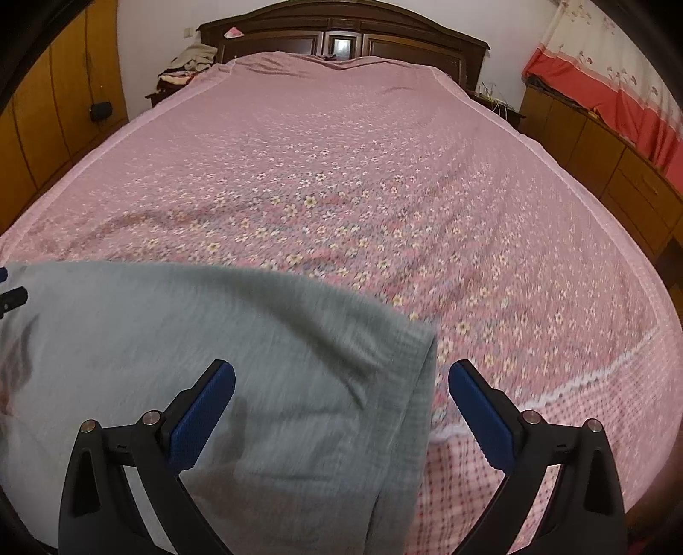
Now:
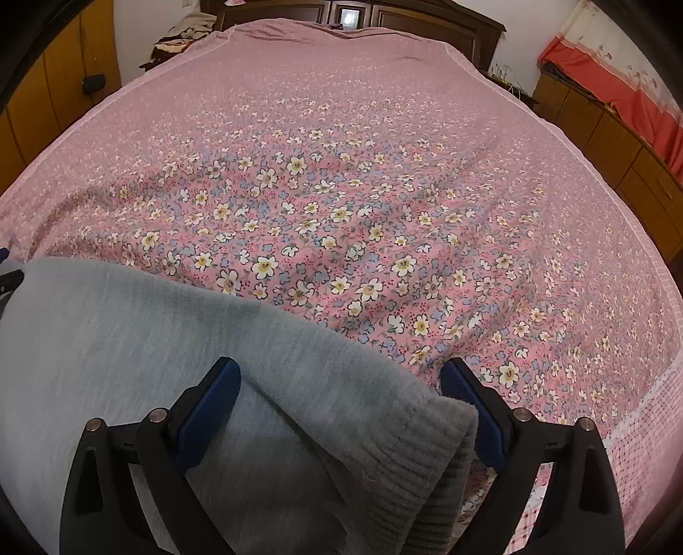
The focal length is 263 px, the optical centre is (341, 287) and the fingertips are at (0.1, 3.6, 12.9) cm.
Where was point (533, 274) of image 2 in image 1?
[481, 264]
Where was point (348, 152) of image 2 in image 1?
[344, 190]
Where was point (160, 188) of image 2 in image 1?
[212, 215]
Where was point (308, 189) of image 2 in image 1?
[318, 217]
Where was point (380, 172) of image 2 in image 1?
[366, 204]
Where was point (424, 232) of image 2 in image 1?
[396, 242]
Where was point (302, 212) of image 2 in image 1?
[315, 232]
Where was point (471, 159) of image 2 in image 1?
[436, 187]
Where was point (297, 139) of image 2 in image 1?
[307, 181]
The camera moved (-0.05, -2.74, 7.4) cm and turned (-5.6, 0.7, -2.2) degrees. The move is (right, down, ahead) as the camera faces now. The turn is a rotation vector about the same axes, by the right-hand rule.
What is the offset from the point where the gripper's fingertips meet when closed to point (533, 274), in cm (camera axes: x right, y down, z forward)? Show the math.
Same point in image 1: (481, 264)
Lens distortion: too large to triangulate
Depth ≈ 13.7 cm
Right of the camera ≈ 12.5 cm
Down from the camera ≈ -0.9 cm
From the fingertips = (right, down, depth) - fingertips = (12.5, -0.9, 13.7) - (0.1, 3.6, 12.9) = (12.4, -4.5, 0.8) cm
Between the fingers? no
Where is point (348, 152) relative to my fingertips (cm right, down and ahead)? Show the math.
Same point in image 1: (344, 190)
Lens distortion: small
Corrected for the turn = (344, 190) rotated by (5.6, -0.7, 2.2) degrees = (345, 160)
Parallax in y = 160 - 152 = 8 px, too small to triangulate
Depth ≈ 17.0 cm
Right of the camera ≈ 0.5 cm
Down from the camera ≈ -9.7 cm
From the fingertips = (right, down, depth) - fingertips = (0.5, -9.7, 17.0) - (0.1, 3.6, 12.9) = (0.4, -13.3, 4.1) cm
Between the fingers? no
